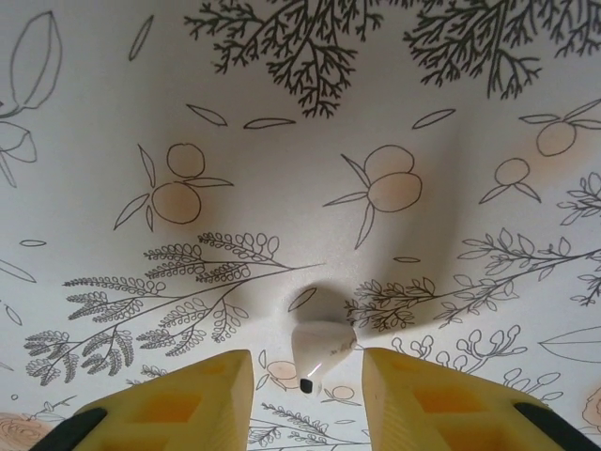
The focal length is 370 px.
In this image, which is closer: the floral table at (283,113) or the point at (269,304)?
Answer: floral table at (283,113)
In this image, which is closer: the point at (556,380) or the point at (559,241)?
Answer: point at (559,241)
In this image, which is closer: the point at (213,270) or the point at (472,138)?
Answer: point at (472,138)
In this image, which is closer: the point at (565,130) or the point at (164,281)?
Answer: point at (565,130)
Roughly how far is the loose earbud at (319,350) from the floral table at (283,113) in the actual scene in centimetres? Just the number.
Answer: 5.4
